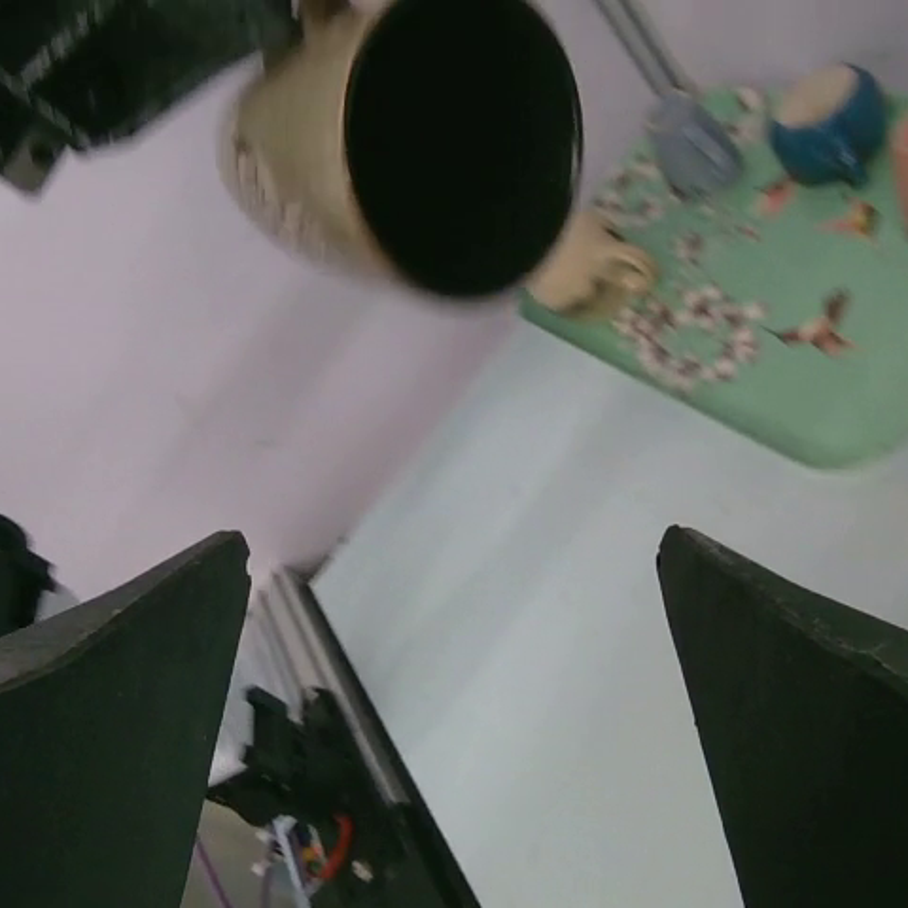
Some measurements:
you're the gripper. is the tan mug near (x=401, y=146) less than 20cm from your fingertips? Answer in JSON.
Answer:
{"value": true}
